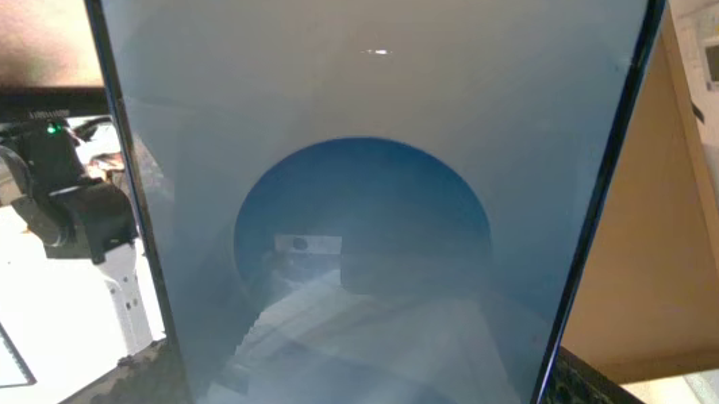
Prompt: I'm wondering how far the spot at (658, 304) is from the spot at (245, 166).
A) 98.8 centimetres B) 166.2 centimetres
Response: A

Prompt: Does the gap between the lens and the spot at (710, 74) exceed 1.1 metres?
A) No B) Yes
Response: A

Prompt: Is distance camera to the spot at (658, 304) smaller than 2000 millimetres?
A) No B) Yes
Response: B

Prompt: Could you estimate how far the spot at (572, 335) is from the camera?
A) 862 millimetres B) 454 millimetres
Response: A

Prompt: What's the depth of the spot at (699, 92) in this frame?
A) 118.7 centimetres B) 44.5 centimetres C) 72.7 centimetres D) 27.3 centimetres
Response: C

